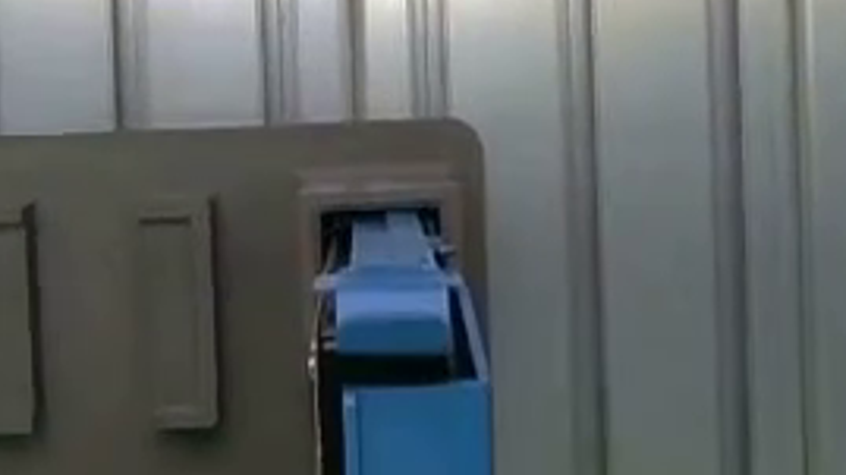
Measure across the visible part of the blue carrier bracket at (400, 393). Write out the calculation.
Real size: about 2.1 cm
Edge pixels: (340, 400), (487, 384)
Size in the image = sqrt((487 - 340)^2 + (400 - 384)^2) = 148 px
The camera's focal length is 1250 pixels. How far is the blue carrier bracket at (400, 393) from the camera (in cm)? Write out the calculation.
Depth = focal length * real size / size in the image = 1250 * 2.1 / 148 = 17.7 cm
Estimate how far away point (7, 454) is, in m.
0.326
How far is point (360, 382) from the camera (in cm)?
17.6
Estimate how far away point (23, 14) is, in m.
0.334
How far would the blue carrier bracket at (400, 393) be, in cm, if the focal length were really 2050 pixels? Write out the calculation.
Depth = focal length * real size / size in the image = 2050 * 2.1 / 148 = 29.1 cm
